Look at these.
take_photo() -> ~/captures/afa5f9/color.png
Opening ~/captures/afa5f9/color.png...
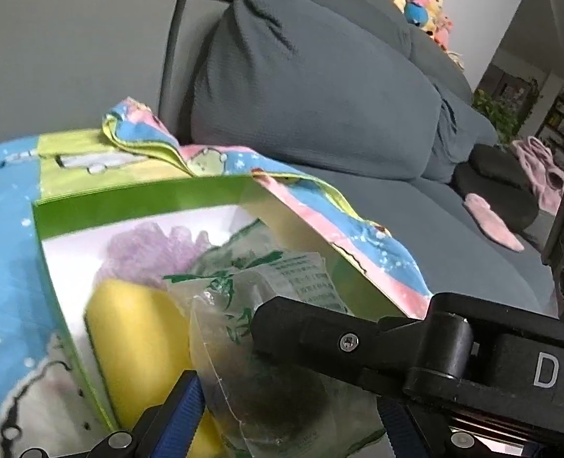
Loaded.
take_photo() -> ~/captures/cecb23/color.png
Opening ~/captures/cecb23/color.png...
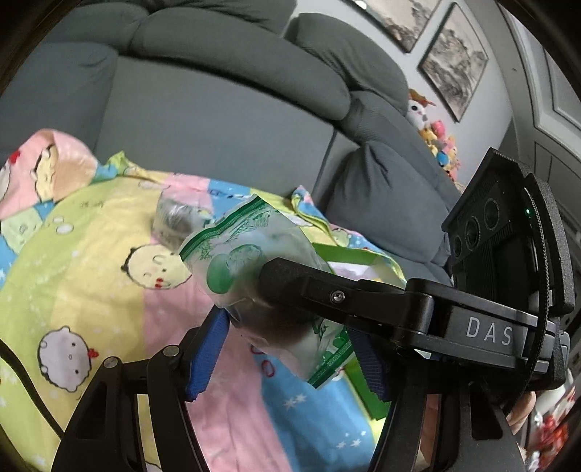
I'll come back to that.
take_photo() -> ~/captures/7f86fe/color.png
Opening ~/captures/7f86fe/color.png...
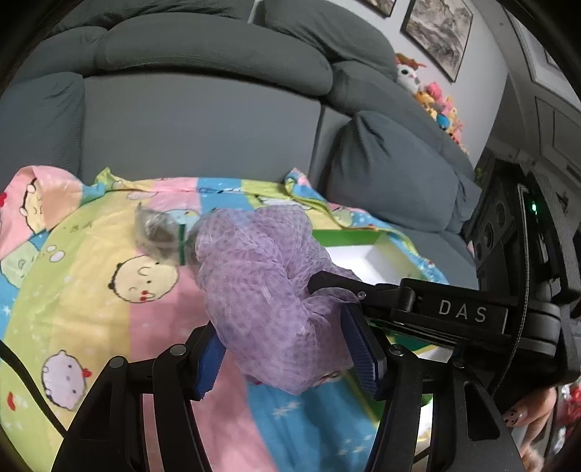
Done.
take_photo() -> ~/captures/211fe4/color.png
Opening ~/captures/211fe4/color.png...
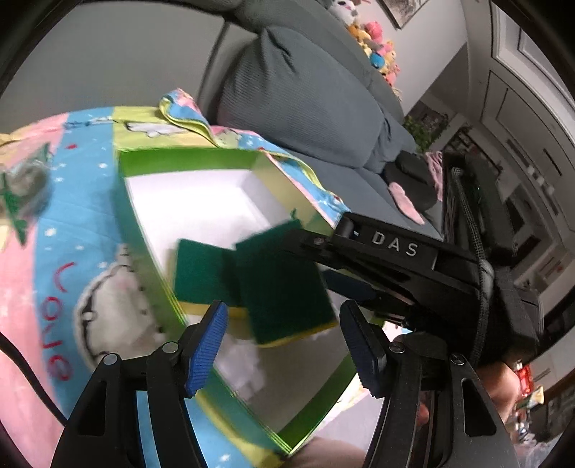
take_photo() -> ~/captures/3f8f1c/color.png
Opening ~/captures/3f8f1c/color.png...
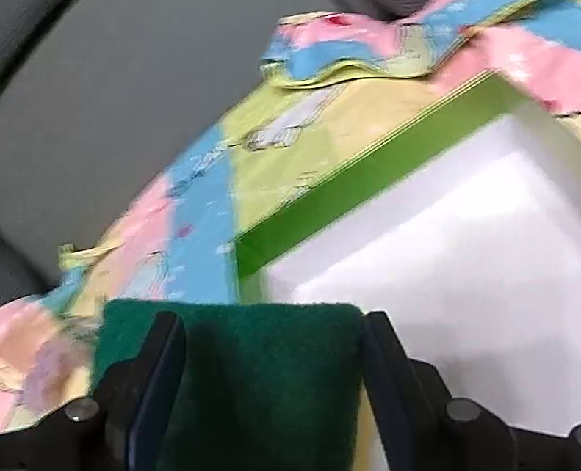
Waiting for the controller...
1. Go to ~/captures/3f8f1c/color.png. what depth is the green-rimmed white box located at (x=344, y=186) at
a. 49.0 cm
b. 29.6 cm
b
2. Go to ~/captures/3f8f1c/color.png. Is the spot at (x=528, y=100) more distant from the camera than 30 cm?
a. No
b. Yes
a
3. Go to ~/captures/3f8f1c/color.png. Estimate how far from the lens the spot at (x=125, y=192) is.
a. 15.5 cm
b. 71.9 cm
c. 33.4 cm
b
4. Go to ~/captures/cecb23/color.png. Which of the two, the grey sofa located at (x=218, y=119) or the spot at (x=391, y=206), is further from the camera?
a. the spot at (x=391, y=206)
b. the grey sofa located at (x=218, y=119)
a
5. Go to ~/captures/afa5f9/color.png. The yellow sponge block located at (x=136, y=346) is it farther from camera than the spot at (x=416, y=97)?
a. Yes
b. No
b
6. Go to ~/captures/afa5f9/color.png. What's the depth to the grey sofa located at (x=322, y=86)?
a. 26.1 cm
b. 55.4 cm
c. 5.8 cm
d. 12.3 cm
b
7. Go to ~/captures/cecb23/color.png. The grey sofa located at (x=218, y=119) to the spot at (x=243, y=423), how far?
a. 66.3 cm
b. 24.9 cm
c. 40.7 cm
a
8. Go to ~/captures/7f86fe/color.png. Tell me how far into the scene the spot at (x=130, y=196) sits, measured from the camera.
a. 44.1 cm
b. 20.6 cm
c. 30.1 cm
a
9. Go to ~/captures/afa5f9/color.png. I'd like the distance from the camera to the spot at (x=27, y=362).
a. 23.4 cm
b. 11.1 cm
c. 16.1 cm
c
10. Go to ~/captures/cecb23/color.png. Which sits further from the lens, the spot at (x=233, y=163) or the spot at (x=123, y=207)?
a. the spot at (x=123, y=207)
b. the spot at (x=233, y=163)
b
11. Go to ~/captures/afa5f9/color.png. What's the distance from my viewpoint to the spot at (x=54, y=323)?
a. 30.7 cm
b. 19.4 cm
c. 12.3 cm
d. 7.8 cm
b
